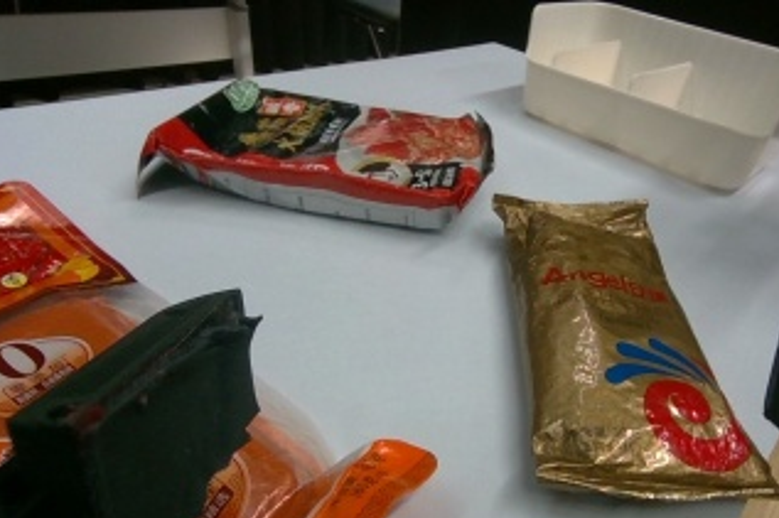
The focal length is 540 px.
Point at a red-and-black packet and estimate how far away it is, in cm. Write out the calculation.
Location: (318, 153)
Edge pixels: (159, 127), (484, 177)
Size in the image = sqrt((484 - 159)^2 + (177 - 127)^2) = 329 px
Physical size: about 19.1 cm
Depth = focal length * physical size / size in the image = 540 * 19.1 / 329 = 31.3 cm
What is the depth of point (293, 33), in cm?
231.8
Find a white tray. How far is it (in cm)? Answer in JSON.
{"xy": [677, 94], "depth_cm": 50.7}
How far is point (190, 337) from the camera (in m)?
0.071
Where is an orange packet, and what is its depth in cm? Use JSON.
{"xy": [50, 357], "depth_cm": 18.1}
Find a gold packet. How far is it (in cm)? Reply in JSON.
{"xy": [625, 342], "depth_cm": 22.0}
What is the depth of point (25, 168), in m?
0.313
